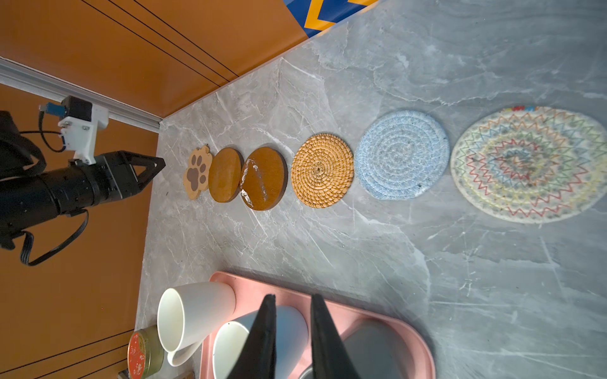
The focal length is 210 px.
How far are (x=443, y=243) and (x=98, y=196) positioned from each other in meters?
0.451

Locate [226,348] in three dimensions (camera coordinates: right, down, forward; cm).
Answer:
(-8.4, 18.8, 25.9)

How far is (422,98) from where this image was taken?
0.855 feet

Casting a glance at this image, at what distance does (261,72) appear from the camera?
1.449 ft

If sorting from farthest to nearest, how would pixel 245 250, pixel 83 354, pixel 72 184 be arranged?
pixel 83 354 → pixel 245 250 → pixel 72 184

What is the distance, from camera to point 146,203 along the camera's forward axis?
2.247 feet

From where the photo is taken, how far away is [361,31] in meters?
0.323

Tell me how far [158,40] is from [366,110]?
16.85 inches

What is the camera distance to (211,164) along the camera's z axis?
18.90 inches

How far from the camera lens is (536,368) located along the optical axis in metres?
0.180

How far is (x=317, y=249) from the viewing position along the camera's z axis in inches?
12.29

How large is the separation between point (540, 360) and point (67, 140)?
22.79 inches

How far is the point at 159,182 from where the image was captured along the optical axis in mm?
643

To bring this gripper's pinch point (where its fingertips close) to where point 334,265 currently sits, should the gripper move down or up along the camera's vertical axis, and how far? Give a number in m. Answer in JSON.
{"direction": "down", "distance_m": 0.055}

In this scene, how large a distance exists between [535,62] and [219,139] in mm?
502

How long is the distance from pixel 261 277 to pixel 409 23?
0.417 m

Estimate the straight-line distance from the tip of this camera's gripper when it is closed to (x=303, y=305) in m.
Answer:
0.243

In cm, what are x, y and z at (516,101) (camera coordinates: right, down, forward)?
(21.9, -7.6, 21.1)

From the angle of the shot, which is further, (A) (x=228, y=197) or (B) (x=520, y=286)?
(A) (x=228, y=197)

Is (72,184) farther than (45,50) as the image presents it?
No

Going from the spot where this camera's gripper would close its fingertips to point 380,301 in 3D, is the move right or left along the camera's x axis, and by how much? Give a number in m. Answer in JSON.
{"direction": "right", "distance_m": 0.102}

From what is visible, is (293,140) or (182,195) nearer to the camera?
(293,140)

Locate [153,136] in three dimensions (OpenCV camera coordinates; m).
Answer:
(-0.497, -0.152, 0.743)

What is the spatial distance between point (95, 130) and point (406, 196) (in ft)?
1.444

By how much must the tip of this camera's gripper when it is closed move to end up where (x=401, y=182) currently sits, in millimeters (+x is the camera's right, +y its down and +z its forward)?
(127, -52, 161)

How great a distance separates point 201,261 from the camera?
0.469 metres

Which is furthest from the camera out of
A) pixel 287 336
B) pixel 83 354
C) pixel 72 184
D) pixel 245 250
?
pixel 83 354
